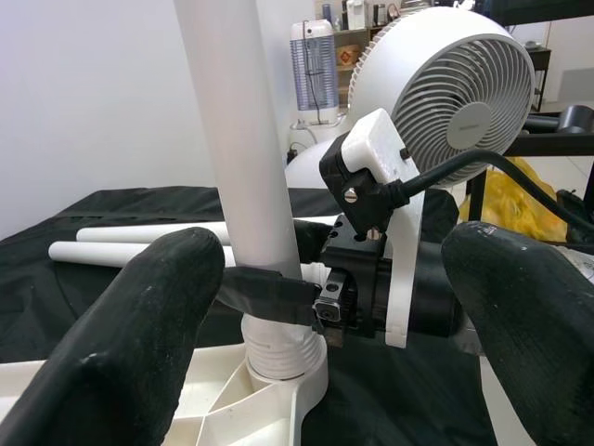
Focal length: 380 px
does the spot at pixel [461, 52] sit closer to the lens than the spot at pixel [344, 239] does no
which of the spot at pixel [436, 122] and the spot at pixel [201, 43] does the camera see from farther away Probably the spot at pixel [436, 122].
Could you figure out which of the spot at pixel [267, 388] and the spot at pixel [535, 326] is farther away? My answer is the spot at pixel [267, 388].
